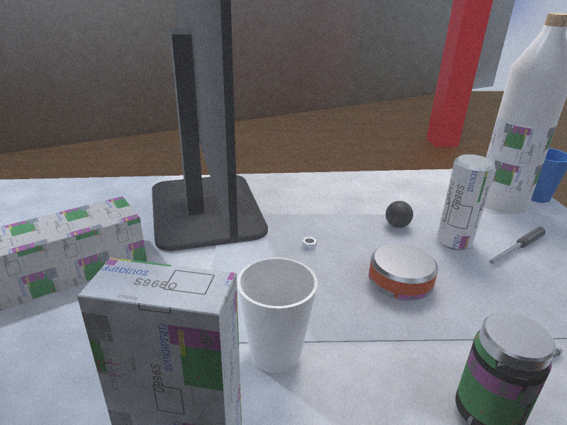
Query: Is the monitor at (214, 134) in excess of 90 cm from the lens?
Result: No
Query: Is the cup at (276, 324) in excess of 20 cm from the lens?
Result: Yes
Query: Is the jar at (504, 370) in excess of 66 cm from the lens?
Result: No
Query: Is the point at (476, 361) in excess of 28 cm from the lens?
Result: Yes
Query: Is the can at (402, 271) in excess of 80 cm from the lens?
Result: No
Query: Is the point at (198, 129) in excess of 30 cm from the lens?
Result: Yes
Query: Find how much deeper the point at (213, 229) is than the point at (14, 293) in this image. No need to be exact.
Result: Around 15 cm deeper.
